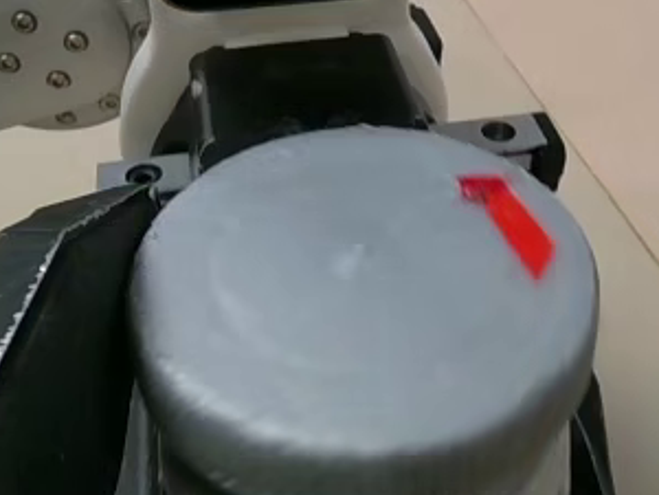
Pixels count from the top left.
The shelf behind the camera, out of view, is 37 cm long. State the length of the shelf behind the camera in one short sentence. The shelf behind the camera is 37 cm long.
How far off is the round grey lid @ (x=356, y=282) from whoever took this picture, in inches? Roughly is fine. 3 inches
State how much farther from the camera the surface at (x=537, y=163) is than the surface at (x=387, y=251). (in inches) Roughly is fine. 2 inches
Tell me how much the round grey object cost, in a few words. Can't tell from the photo
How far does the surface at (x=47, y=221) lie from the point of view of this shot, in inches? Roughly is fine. 3 inches
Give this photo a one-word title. Gripped
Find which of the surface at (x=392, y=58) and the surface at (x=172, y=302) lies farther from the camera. the surface at (x=392, y=58)
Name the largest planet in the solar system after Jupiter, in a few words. Saturn is the second largest
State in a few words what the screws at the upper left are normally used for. Fastening parts together
